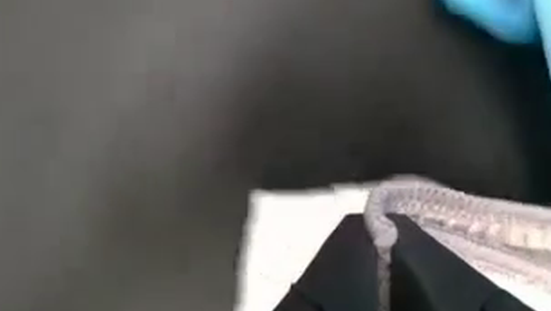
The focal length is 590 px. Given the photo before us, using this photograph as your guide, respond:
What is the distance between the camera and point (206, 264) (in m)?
0.175

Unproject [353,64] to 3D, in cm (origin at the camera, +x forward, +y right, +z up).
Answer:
(17.1, 2.3, 2.7)

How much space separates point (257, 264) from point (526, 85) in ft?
0.322

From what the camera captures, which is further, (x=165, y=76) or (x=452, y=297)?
(x=165, y=76)

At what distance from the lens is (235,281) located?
176 millimetres

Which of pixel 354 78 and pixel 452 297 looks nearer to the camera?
pixel 452 297

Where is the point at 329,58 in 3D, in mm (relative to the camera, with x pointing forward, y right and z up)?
(171, 16, 28)

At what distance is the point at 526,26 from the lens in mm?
151

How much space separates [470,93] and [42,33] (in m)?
0.125

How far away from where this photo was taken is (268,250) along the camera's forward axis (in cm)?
17.4

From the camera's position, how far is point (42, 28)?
0.167 metres

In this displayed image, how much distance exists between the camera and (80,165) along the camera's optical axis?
17.1 centimetres

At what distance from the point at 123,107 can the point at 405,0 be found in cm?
8.8

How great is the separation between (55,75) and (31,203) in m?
0.037

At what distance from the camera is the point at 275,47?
6.69 inches

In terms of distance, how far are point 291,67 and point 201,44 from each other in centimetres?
2.7

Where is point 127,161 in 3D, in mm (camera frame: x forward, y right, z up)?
(172, -42, -2)

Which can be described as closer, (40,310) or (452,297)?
(452,297)

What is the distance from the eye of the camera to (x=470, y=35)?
0.171m

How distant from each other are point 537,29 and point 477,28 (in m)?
0.024

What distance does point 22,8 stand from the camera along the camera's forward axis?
166mm
